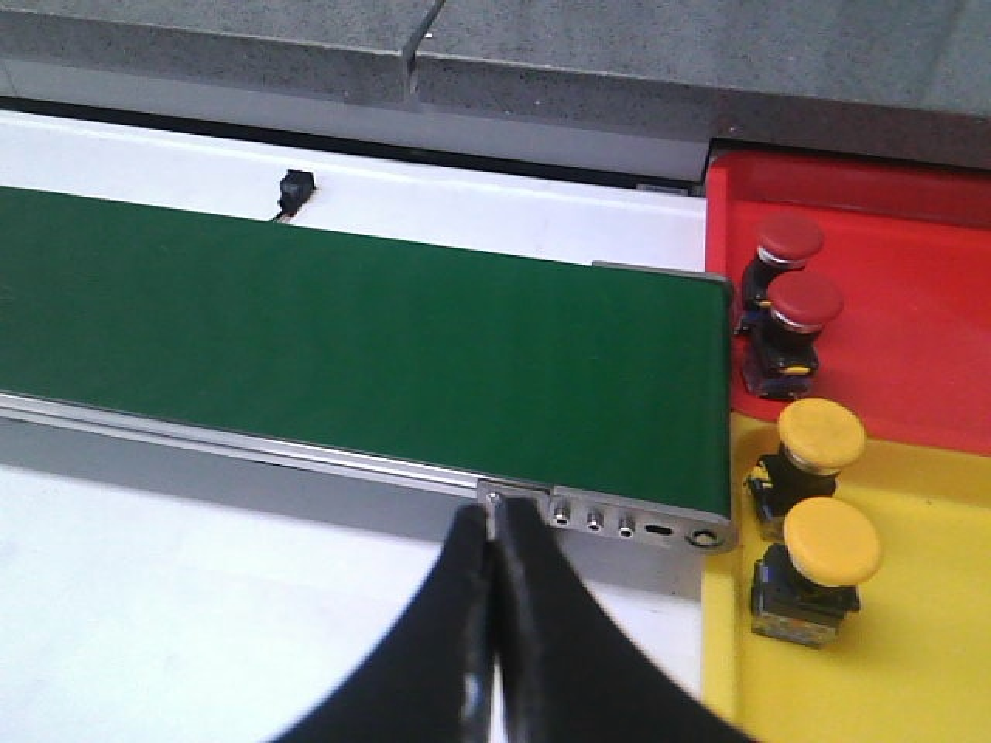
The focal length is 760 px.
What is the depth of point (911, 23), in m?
0.574
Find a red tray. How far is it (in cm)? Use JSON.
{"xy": [906, 254], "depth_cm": 53.9}
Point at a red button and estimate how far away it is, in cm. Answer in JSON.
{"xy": [802, 297], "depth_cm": 40.3}
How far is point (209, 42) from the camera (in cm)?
56.9
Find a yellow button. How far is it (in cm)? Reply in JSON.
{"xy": [830, 540], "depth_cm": 30.9}
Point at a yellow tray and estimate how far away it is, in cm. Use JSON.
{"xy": [903, 674], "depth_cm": 34.8}
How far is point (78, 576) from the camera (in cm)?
38.4
